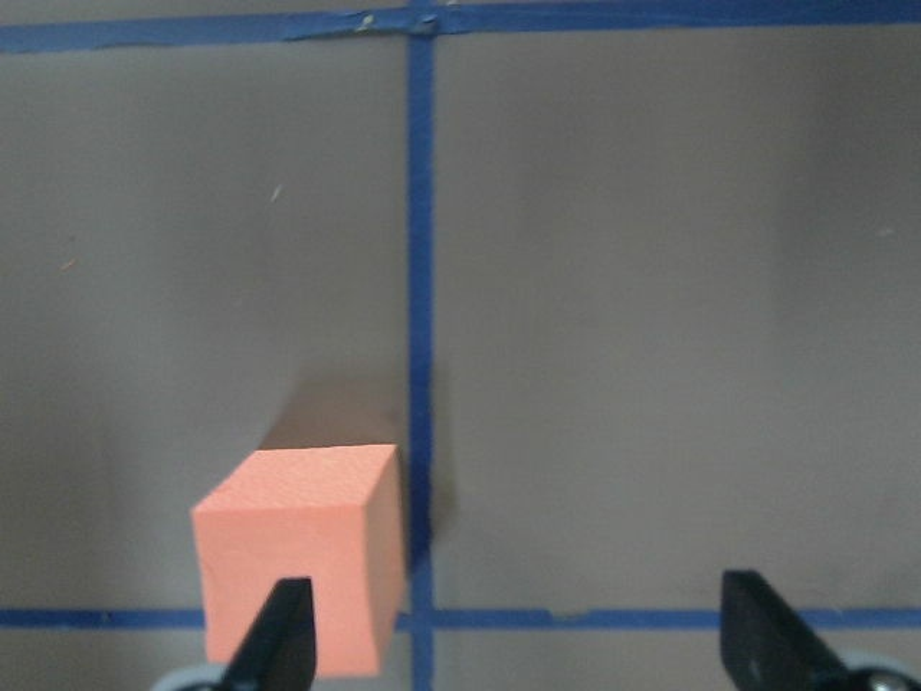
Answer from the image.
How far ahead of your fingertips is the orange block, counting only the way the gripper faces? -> about 57 mm
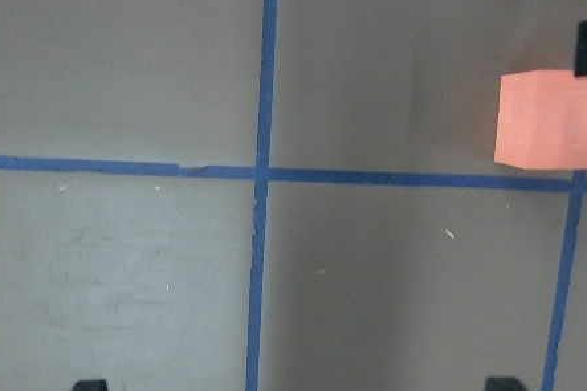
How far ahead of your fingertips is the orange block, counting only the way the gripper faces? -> about 271 mm
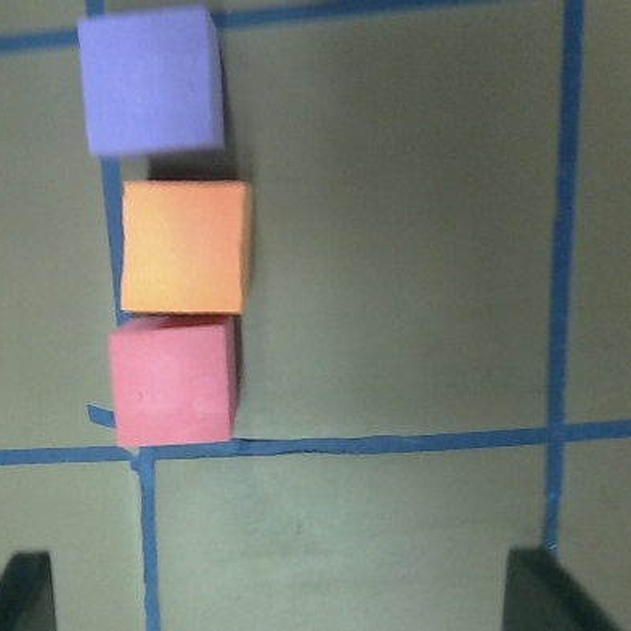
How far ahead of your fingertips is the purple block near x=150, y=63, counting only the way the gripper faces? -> about 209 mm
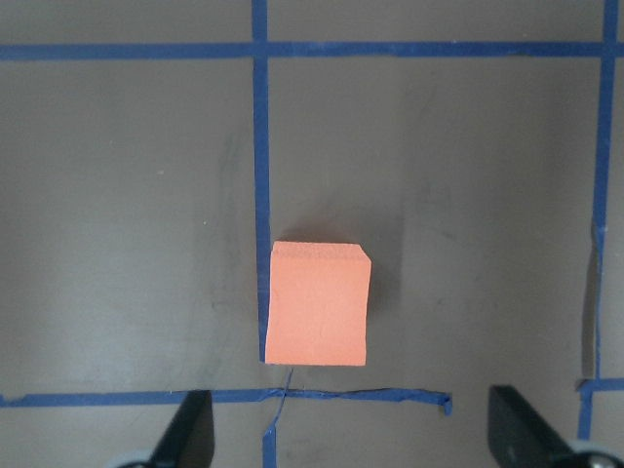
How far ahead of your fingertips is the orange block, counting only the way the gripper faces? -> about 100 mm
